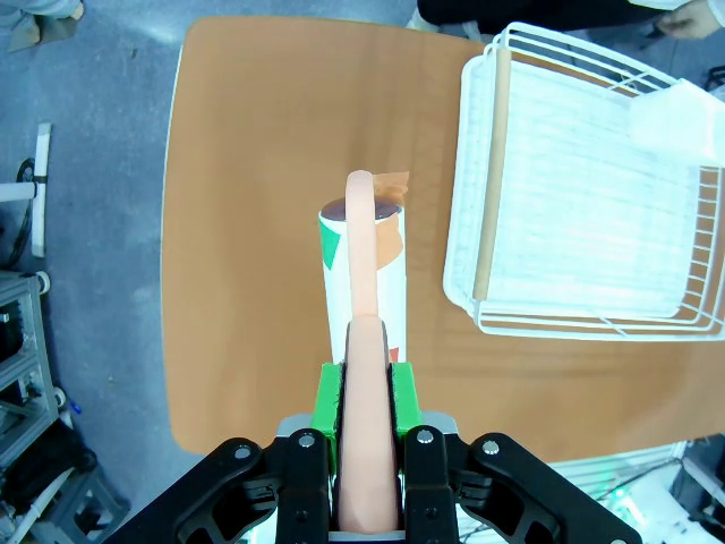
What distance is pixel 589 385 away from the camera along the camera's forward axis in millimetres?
551

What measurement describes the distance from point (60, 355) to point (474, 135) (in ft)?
5.160

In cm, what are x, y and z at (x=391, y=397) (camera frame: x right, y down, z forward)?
(1.0, 3.8, 12.7)

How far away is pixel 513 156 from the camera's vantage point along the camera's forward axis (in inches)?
18.47

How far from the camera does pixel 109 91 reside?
3.564 ft

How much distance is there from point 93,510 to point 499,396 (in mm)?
1716

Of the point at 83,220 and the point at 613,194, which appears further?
the point at 83,220

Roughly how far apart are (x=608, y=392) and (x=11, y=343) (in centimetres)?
176.2

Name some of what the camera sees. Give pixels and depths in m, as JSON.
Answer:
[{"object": "roller", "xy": [359, 262], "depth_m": 0.158}, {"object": "rack", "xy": [589, 204], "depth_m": 0.488}, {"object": "table", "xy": [249, 171], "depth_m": 0.457}]

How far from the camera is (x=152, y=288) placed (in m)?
1.229

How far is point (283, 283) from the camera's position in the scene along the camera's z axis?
19.17 inches

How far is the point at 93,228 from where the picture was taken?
3.851 feet

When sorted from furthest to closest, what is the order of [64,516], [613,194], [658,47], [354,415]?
[658,47] > [64,516] > [613,194] > [354,415]

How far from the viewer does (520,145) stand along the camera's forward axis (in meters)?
0.466

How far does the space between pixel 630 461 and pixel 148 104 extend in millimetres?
1654

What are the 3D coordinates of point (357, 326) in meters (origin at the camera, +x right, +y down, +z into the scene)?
(-0.001, 0.018, 0.153)

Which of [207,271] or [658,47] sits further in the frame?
[658,47]

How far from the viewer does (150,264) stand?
121.3 centimetres
